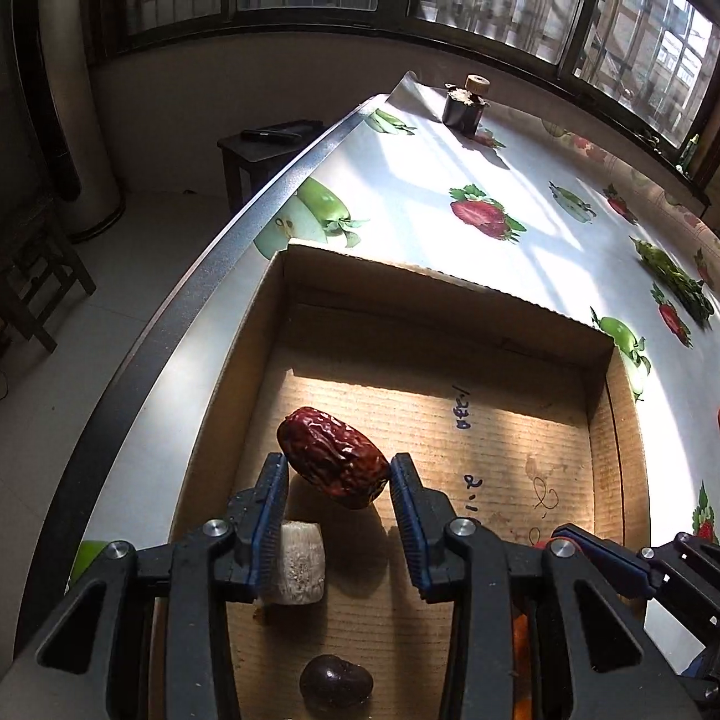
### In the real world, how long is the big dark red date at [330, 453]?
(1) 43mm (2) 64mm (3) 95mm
(1)

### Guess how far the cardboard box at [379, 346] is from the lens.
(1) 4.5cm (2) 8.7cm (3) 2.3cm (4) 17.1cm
(4)

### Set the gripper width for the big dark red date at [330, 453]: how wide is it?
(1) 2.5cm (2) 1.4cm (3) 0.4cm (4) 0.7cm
(1)

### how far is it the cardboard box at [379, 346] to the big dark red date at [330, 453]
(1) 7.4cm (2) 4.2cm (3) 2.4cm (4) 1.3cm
(1)

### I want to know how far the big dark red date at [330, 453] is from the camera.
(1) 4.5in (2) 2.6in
(1)

